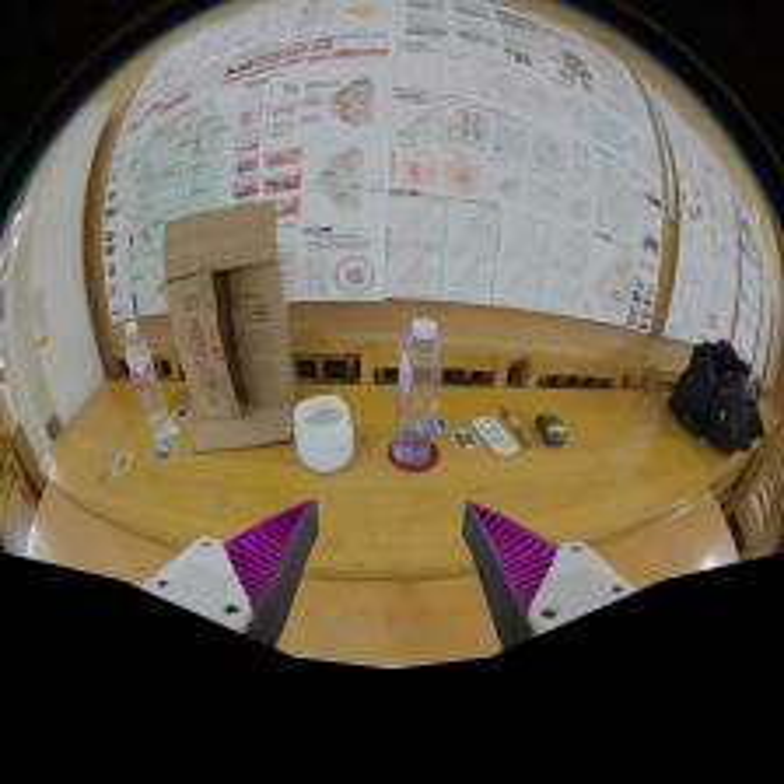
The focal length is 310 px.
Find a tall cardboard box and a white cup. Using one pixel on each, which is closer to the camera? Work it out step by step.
Tall cardboard box: pixel (225, 281), depth ≈ 46.8 cm
White cup: pixel (323, 432), depth ≈ 42.2 cm
Depths: 42.2 < 46.8
Answer: white cup
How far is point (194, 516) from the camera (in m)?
0.359
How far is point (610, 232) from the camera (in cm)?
55.1
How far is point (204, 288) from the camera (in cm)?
41.4
